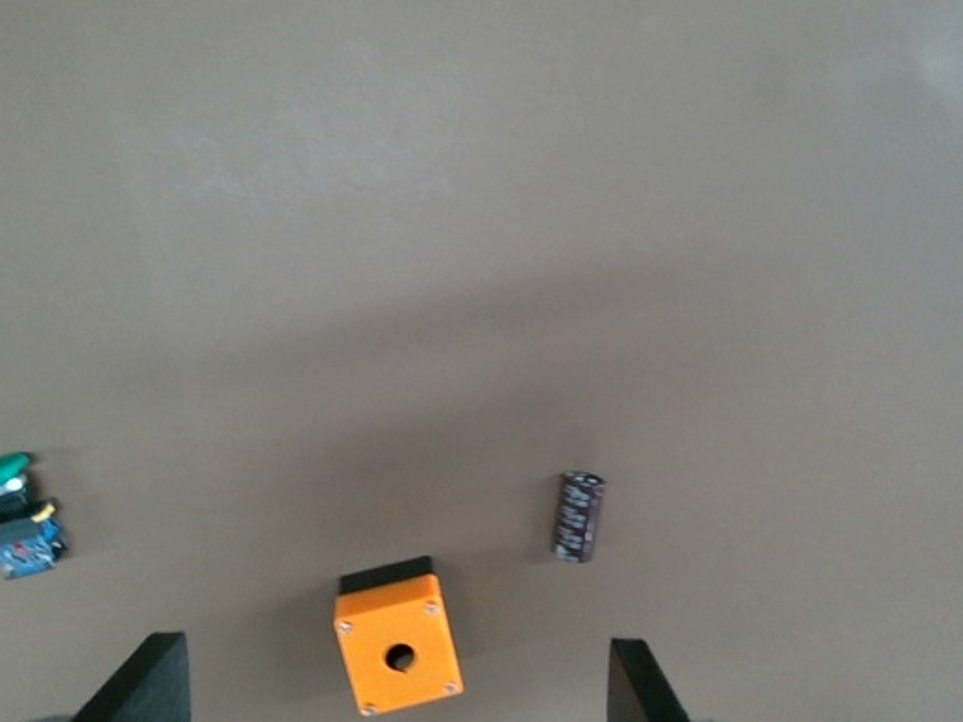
State the lateral offset of the small black cylinder @ (580, 513) with respect to the gripper tips.
=> Right by 10.7 centimeters
